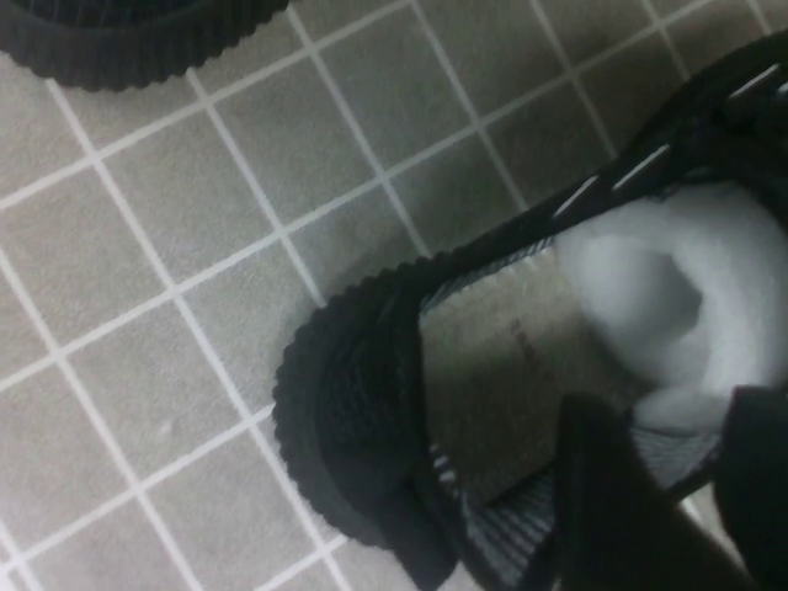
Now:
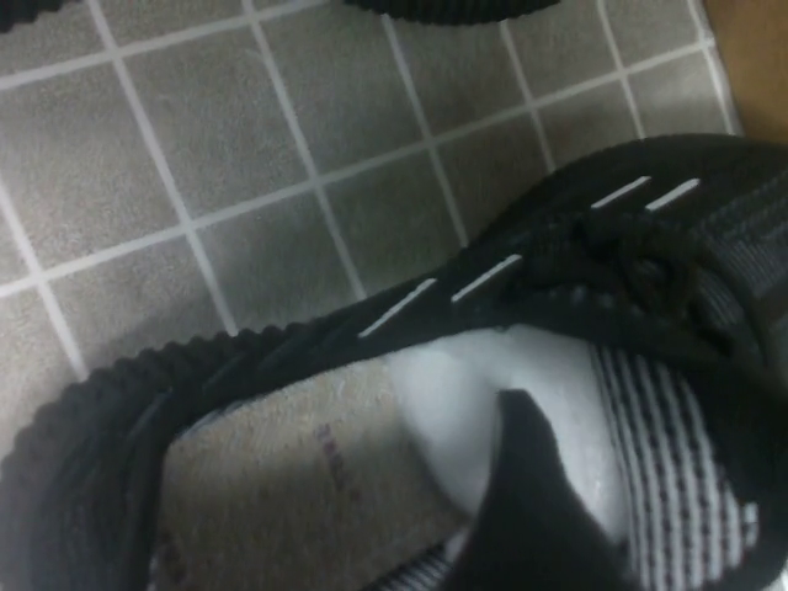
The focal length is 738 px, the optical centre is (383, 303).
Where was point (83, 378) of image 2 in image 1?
[323, 305]
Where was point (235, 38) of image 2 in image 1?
[400, 17]
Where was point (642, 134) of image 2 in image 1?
[768, 31]
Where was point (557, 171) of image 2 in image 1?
[692, 77]
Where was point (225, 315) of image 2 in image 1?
[420, 245]
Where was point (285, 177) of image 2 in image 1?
[452, 125]
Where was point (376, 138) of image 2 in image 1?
[524, 78]
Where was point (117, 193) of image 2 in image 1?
[327, 159]
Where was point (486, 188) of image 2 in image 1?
[628, 105]
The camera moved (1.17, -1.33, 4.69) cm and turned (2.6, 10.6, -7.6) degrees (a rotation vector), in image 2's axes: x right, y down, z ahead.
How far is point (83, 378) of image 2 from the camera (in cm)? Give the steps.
Match in image 1: (323, 305)
Lens distortion: small
With the camera's turn undone = (323, 305) rotated by (-2.6, -10.6, 7.6) degrees = (180, 322)
Disparity in x = 180 - 83 = 97 px
Pixels from centre = 180 - 383 = -203 px
Depth = (focal length * move right - pixels from centre * move ahead) / disparity = (738 * 1.17 - (-203) * 4.69) / 97 = (863.46 - (-952.07)) / 97 = 1815.53 / 97 = 18.7 cm
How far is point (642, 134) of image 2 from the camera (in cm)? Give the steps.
Match in image 1: (768, 31)
Lens distortion: small
With the camera's turn undone = (768, 31) rotated by (-2.6, -10.6, 7.6) degrees = (631, 127)
Disparity in x = 631 - 642 = -11 px
Pixels from centre = 631 - 383 = 248 px
Depth = (focal length * move right - pixels from centre * move ahead) / disparity = (738 * 1.17 - 248 * 4.69) / (-11) = (863.46 - 1163.12) / (-11) = -299.66 / (-11) = 27.2 cm
